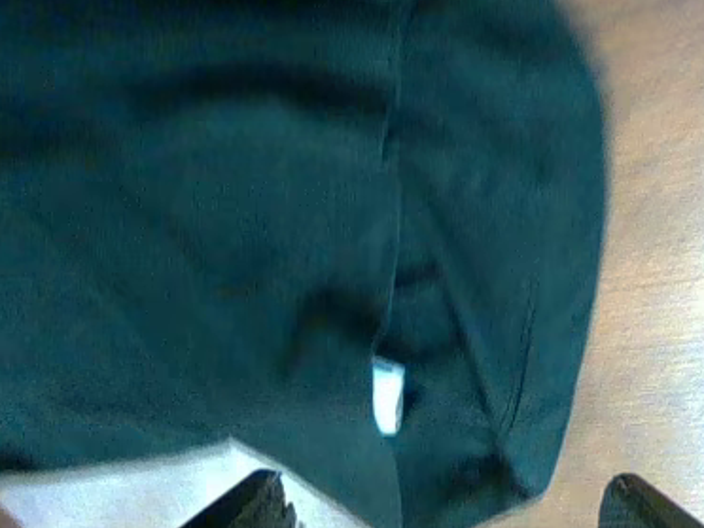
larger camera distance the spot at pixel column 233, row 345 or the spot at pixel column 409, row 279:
The spot at pixel column 233, row 345.
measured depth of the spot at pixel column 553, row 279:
20.9 centimetres.
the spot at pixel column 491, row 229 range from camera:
21.0 centimetres.
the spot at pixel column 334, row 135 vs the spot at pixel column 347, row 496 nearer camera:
The spot at pixel column 334, row 135.
